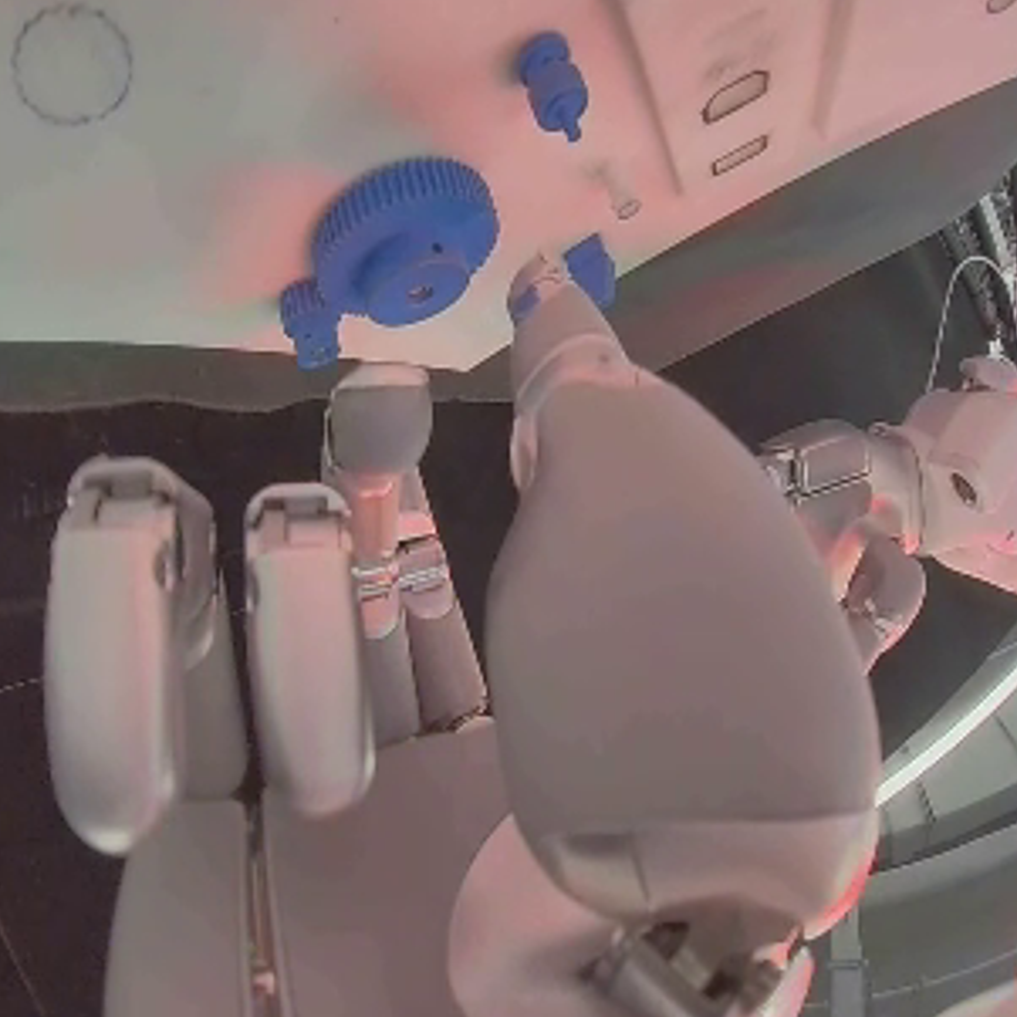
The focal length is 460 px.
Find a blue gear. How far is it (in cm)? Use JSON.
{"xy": [403, 241], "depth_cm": 12.3}
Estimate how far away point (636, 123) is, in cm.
13.0
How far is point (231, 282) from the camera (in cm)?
12.6
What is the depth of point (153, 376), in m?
0.15
